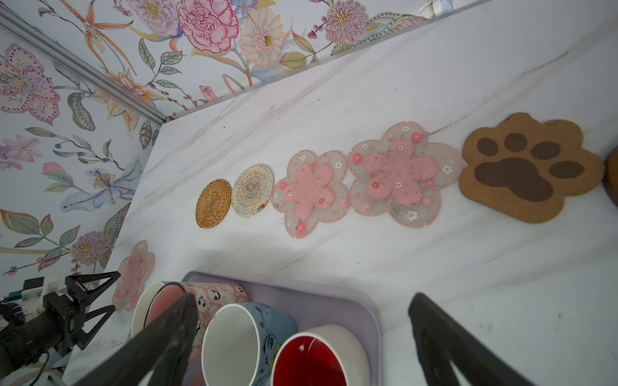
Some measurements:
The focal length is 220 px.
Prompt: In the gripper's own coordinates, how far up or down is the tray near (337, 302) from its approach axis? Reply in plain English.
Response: The gripper's vertical error to the tray near (337, 302), expressed in its own frame, is 18 cm down.

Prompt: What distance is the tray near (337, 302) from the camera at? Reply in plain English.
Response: From the viewpoint of this photo, the tray near (337, 302) is 29 cm away.

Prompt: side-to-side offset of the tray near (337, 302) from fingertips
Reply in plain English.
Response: For the fingers to line up with the tray near (337, 302), the hand should shift 5 cm right.

